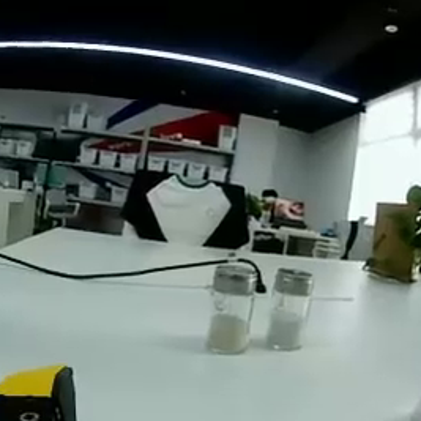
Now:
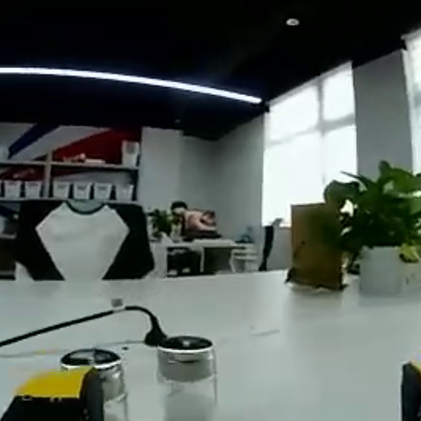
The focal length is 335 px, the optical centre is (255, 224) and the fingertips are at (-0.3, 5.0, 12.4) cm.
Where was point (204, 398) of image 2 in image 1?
[298, 316]
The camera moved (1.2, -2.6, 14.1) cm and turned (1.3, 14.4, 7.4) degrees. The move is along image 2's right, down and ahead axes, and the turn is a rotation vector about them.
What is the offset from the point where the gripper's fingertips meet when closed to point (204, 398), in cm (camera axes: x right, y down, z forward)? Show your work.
In image 1: (298, 316)
Lens distortion: too large to triangulate
Estimated depth: about 22.4 cm
Right of the camera: about -3.8 cm
Down from the camera: about 12.9 cm
From the fingertips = (right, down, depth) - fingertips = (-3.8, 12.9, 22.4) - (-0.3, 5.0, 12.4) = (-3.5, 7.9, 10.0) cm
Between the fingers? no
